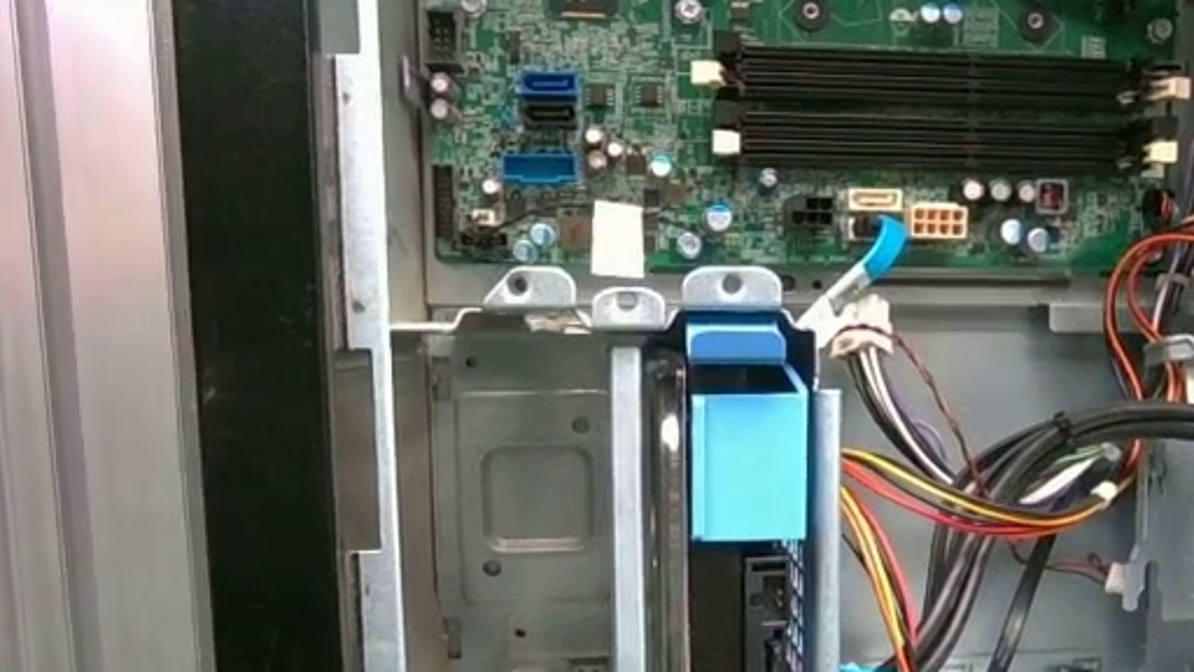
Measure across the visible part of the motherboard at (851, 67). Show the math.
Physical span ≈ 23.5 cm
Endpoints: (423, 67), (1169, 67)
Apparent span = 1169 - 423 = 746 px
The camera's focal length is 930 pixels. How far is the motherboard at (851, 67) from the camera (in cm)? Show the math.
Depth = focal length · physical span / apparent span = 930 · 23.5 / 746 = 29.3 cm
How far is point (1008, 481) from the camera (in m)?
0.273
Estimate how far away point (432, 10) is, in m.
0.273
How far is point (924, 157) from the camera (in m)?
0.296
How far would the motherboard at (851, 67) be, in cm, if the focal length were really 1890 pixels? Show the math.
Depth = focal length · physical span / apparent span = 1890 · 23.5 / 746 = 59.5 cm
